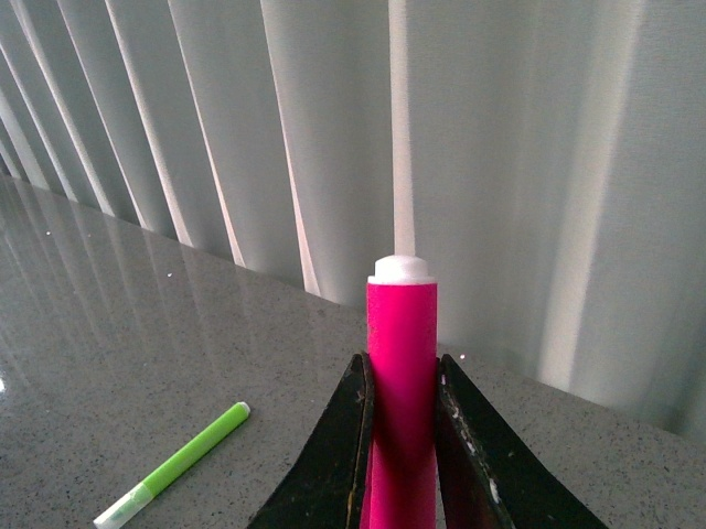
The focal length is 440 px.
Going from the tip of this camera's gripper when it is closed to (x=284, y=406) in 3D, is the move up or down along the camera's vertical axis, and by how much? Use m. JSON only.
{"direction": "down", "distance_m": 0.103}

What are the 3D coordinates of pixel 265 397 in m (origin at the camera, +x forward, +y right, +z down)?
(0.417, -0.084, 0.121)

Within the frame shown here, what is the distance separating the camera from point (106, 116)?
673 mm

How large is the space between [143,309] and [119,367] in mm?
119

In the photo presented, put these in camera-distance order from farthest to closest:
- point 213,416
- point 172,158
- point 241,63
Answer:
point 172,158 → point 241,63 → point 213,416

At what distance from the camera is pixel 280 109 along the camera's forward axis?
44.1 cm

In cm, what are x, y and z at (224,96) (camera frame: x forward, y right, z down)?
(49.6, -14.6, -19.7)

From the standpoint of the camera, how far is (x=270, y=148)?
0.51 metres

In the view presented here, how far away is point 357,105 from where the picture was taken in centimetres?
42.3

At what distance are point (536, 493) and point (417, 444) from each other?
3.1cm

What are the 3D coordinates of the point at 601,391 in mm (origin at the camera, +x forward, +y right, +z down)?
(375, 214, 105)

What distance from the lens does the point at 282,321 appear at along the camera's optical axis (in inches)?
20.81

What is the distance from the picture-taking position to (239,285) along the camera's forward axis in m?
0.61

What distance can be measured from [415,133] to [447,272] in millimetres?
142

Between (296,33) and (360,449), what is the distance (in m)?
0.41

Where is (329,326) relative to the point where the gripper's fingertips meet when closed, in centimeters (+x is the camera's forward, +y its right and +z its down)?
(41.0, -3.6, 4.4)

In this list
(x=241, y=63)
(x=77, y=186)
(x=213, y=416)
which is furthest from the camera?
(x=77, y=186)

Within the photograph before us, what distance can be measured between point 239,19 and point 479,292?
36.6cm

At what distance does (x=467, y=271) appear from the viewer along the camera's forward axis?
432mm

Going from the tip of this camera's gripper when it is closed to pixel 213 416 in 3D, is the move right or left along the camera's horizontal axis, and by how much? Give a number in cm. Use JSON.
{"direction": "left", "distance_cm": 13.6}

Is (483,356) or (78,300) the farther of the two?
(78,300)

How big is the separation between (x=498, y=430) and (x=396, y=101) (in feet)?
1.04

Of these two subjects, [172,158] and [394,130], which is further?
[172,158]

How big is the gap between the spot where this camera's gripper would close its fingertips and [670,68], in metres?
0.26

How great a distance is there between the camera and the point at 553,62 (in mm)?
324

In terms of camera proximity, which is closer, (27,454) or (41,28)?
(27,454)

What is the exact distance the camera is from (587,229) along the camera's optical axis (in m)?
0.31
